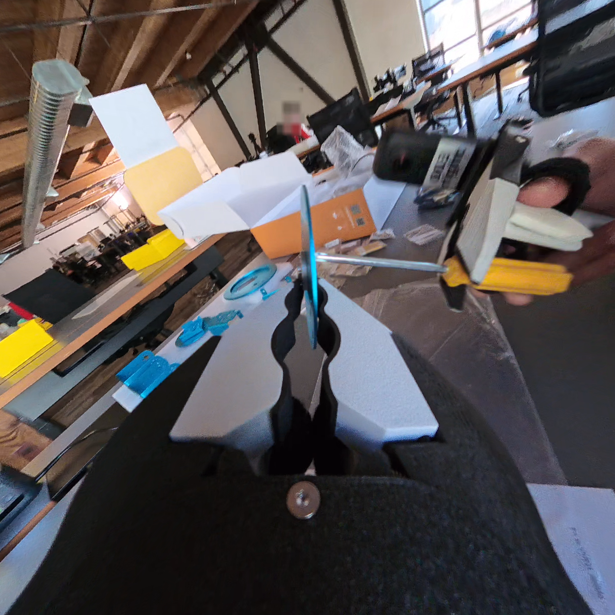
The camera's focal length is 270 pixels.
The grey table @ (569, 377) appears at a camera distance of 7.3 in.
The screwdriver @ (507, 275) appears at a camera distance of 5.5 in.
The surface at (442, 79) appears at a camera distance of 129.4 in.
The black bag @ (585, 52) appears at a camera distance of 58.3 in.
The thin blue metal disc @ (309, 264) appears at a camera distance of 4.6 in.
